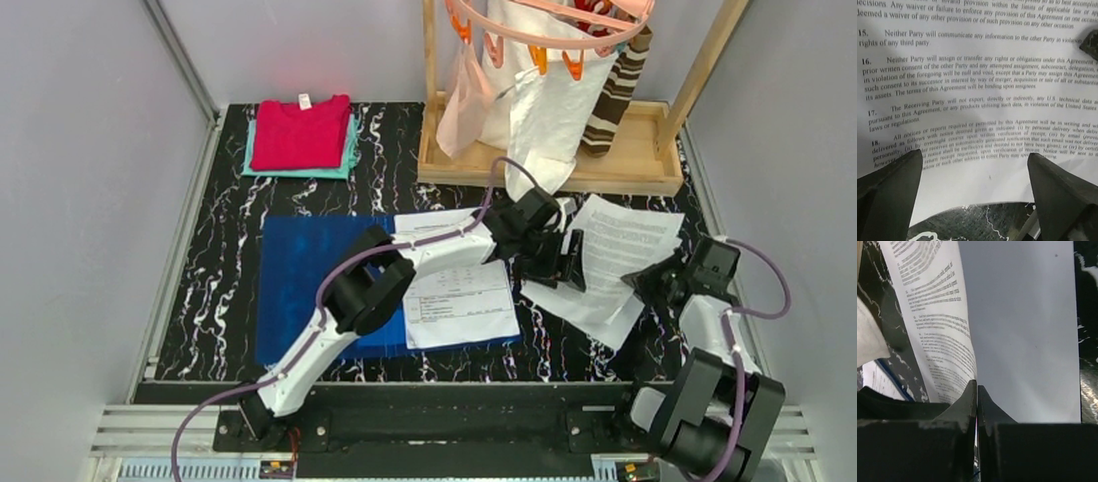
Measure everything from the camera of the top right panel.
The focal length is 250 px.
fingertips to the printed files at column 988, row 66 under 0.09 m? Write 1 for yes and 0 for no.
1
